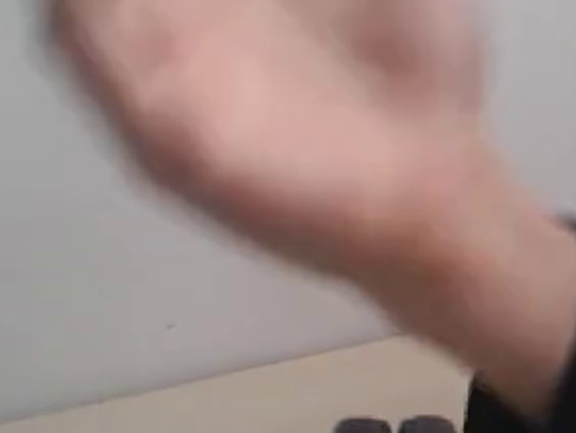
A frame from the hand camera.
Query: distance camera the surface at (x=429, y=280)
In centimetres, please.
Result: 22.3
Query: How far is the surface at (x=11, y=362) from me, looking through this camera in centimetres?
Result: 72.0
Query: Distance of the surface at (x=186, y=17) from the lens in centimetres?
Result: 18.9
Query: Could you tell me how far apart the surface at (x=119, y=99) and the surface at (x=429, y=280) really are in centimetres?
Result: 8.0
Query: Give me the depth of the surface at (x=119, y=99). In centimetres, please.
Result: 18.8
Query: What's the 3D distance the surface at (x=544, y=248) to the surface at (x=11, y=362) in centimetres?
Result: 55.1
